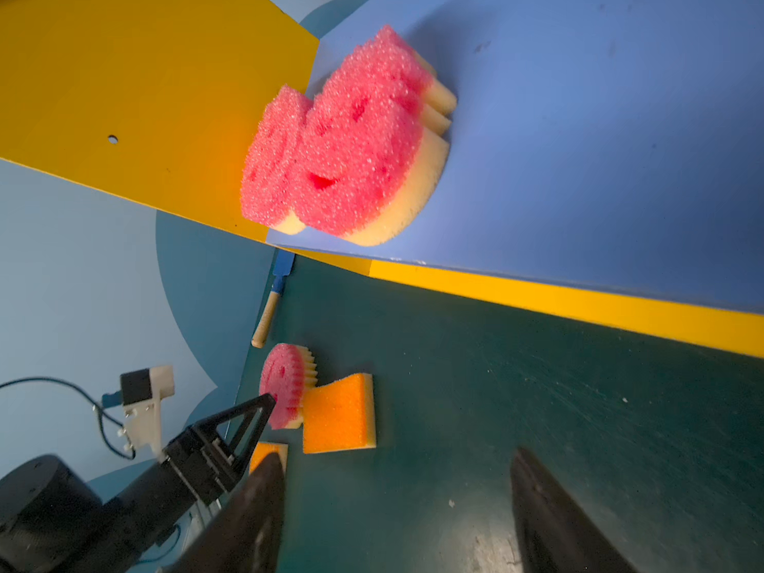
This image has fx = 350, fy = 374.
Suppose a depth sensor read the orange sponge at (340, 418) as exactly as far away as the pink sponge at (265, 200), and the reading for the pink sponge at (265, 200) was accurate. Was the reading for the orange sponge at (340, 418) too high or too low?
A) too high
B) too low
B)
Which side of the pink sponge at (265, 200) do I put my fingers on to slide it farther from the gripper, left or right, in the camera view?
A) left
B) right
B)
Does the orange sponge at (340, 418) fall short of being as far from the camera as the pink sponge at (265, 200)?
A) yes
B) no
B)
